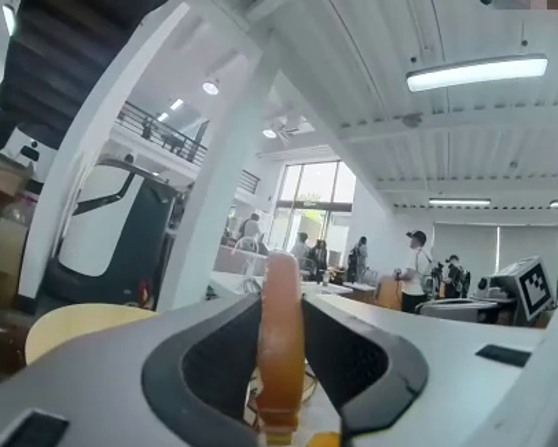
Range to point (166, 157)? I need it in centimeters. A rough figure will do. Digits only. 571
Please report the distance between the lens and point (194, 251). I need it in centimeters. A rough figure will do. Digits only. 121
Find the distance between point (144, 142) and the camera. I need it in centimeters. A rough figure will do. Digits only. 511
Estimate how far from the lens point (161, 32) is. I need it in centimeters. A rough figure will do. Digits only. 114
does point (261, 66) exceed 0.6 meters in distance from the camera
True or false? true
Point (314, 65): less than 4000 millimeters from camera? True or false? true
